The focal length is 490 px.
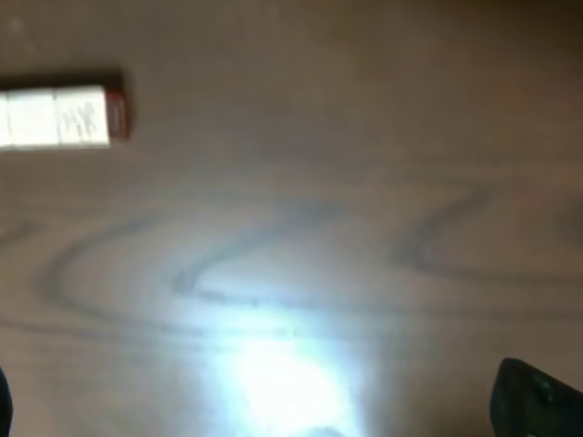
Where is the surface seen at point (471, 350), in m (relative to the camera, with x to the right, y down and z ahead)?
(0.106, 0.079, 0.300)

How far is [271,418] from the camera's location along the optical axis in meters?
0.32

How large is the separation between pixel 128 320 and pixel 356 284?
150mm

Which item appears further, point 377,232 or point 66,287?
point 66,287

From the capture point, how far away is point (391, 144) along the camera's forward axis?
0.929ft

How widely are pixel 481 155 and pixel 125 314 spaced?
238mm

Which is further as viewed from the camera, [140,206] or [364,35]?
[140,206]

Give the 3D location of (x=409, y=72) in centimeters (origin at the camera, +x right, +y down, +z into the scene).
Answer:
(6.4, -8.0, 27.6)

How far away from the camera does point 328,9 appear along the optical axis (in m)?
0.27

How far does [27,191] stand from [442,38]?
26.7cm

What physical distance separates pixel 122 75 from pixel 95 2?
0.05 meters

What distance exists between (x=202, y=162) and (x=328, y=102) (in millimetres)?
82

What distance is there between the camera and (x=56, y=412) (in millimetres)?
330

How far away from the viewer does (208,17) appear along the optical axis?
278 mm

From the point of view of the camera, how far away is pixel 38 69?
0.950 ft

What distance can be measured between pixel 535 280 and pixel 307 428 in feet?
0.54

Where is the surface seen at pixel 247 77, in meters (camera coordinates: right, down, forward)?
(-0.026, -0.082, 0.282)

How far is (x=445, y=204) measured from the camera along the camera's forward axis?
0.29 m

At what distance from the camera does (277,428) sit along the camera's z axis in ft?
1.04

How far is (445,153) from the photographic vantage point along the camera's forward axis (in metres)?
0.28
